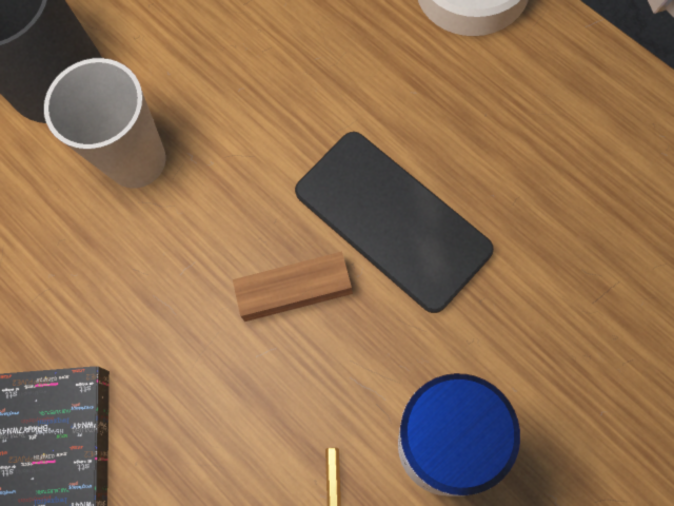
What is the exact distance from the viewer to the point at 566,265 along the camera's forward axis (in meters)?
0.590

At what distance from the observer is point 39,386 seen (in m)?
0.564

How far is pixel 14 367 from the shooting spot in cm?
59.4

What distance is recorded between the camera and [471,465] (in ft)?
1.432

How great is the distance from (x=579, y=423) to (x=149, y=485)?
0.302 metres

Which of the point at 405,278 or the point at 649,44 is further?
the point at 649,44

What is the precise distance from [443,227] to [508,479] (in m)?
0.183

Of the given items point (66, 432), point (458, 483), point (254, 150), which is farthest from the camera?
point (254, 150)

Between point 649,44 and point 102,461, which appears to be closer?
point 102,461

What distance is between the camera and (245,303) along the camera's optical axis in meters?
0.577

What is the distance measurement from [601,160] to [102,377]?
1.317ft

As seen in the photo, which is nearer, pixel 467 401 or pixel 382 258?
pixel 467 401

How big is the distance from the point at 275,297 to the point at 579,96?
11.16 inches

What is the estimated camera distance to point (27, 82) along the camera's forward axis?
588 millimetres

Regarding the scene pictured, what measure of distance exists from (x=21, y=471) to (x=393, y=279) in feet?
0.946

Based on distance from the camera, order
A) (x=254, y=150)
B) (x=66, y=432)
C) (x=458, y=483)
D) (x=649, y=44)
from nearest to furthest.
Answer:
(x=458, y=483) → (x=66, y=432) → (x=254, y=150) → (x=649, y=44)

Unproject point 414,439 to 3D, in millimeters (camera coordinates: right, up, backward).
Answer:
(42, -102, -442)

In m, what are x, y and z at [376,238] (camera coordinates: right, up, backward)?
(0.029, 0.010, -0.596)

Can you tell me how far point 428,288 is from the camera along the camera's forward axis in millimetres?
583

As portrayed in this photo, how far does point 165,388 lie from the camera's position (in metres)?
0.582

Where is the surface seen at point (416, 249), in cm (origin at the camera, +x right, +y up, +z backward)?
(5.8, 0.3, -59.2)

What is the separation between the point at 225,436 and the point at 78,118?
9.90 inches

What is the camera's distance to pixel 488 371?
1.874ft
